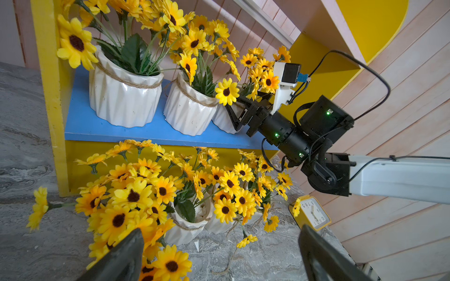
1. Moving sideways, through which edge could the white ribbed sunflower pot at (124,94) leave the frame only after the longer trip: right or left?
right
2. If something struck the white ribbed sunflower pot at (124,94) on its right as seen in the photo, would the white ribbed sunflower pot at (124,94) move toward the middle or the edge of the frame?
the edge
